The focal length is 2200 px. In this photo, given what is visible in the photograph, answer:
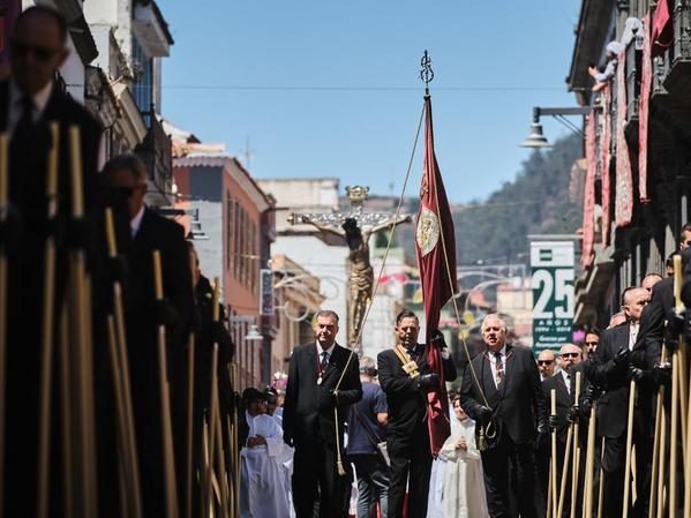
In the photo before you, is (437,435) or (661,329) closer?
(661,329)

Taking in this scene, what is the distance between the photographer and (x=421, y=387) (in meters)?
20.0

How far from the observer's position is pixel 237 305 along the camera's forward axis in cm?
7484

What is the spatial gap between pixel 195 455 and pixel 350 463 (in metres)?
6.21

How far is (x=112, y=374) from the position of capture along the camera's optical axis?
11.2 meters

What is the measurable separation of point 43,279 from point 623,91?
2724 cm

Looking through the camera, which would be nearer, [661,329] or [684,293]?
[684,293]

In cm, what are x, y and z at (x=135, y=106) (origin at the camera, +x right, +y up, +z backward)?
(-507, 368, -5325)

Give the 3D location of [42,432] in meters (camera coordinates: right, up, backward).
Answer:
(-1.36, -0.78, -9.89)

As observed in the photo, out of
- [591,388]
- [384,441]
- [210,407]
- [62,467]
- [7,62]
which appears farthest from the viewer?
[384,441]

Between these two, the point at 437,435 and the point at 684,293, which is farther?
the point at 437,435

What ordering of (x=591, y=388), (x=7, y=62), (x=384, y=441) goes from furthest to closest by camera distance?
(x=384, y=441), (x=591, y=388), (x=7, y=62)

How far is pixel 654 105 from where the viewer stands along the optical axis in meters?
33.2

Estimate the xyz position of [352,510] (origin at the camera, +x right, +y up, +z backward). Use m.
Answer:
(0.08, -3.02, -26.50)

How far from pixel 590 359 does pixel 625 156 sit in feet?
57.9

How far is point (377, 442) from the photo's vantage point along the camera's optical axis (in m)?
20.8

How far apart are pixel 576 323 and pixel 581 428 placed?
4258cm

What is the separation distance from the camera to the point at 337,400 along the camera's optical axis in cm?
1942

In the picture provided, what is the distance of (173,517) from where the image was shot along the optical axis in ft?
39.7

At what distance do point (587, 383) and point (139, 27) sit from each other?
125ft

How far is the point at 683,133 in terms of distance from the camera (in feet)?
112

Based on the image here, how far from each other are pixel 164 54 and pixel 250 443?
37873mm

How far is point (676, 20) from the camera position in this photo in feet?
97.4
